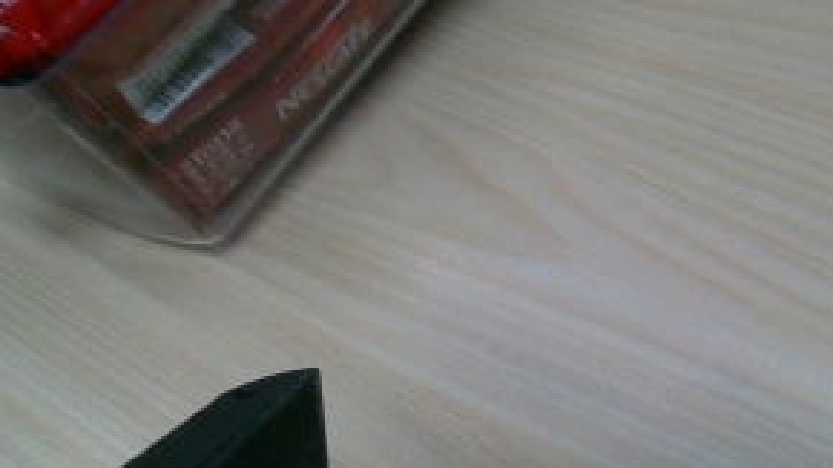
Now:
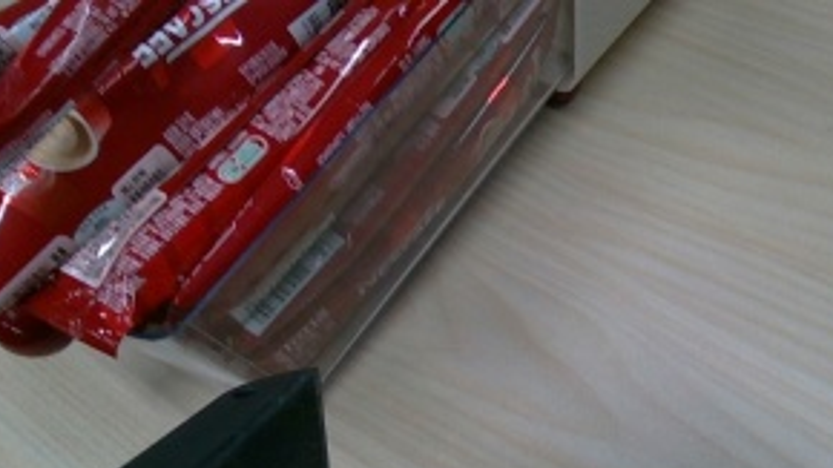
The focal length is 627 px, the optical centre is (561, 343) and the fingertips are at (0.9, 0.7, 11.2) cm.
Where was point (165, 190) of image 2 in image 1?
out of view
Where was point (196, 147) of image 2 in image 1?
out of view
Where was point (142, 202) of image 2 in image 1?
out of view
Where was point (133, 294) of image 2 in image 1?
out of view
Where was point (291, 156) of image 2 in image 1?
out of view
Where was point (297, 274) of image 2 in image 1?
[197, 64]
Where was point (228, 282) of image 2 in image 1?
[106, 32]
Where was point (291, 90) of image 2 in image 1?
out of view
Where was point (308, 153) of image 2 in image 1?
out of view
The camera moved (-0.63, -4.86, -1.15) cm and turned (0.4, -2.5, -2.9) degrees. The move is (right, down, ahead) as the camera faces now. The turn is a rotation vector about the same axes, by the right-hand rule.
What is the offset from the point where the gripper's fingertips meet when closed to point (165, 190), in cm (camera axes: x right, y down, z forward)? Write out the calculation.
In image 1: out of view, so can't triangulate
Estimated depth ~ 13.7 cm
Right of the camera ~ -8.8 cm
Down from the camera ~ -3.4 cm
From the fingertips = (right, down, depth) - fingertips = (-8.8, -3.4, 13.7) - (0.9, 0.7, 11.2) = (-9.7, -4.1, 2.5) cm
Is that point where the fingertips would close? no
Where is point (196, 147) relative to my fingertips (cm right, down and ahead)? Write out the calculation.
In image 1: out of view, so can't triangulate
Estimated depth ~ 15.3 cm
Right of the camera = (x - centre x) * depth / focal length = (196 - 561) * 15.3 / 627 = -8.9 cm
Down from the camera = (y - centre y) * depth / focal length = (147 - 343) * 15.3 / 627 = -4.8 cm
From the fingertips = (right, down, depth) - fingertips = (-8.9, -4.8, 15.3) - (0.9, 0.7, 11.2) = (-9.8, -5.5, 4.1) cm
Is that point where the fingertips would close? no
